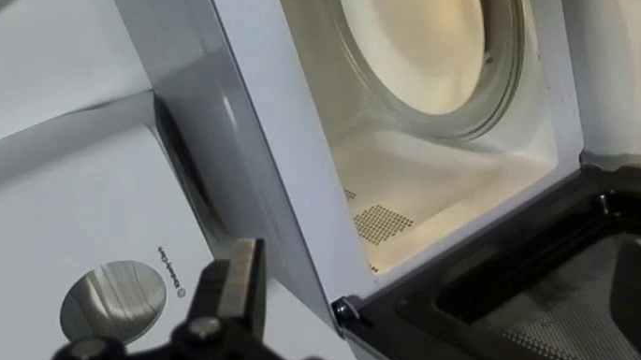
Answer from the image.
Find the depth of the point at (x=498, y=48). Round it. Spell it out.
=> forty-seven centimetres
Tell me which of the point at (x=313, y=234) and the point at (x=443, y=220) sits nearer to the lens.
=> the point at (x=313, y=234)
Give me the range from the camera to the point at (x=227, y=122). Round it. Spell it out.
=> forty-one centimetres
